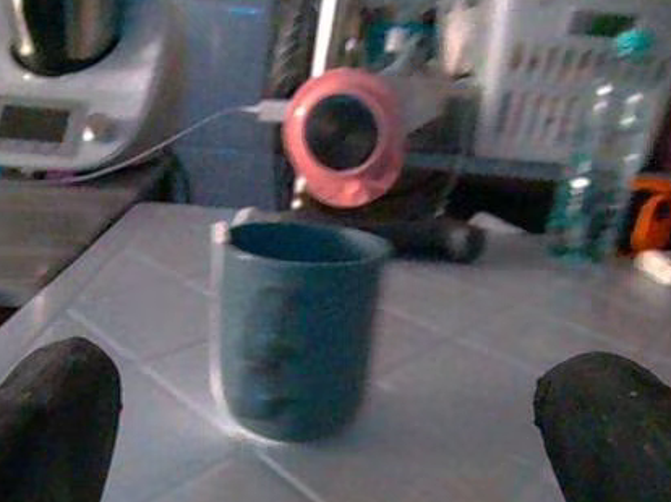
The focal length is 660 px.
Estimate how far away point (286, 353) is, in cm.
29.3
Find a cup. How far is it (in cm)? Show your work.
Pixel: (295, 329)
Edge pixels: (218, 317), (371, 344)
Size in the image = sqrt((371 - 218)**2 + (344 - 317)**2) = 155 px
Physical size ~ 7.2 cm
Distance from the camera = focal length * physical size / size in the image = 660 * 7.2 / 155 = 30.7 cm
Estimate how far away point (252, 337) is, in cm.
29.5
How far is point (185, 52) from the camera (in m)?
0.905
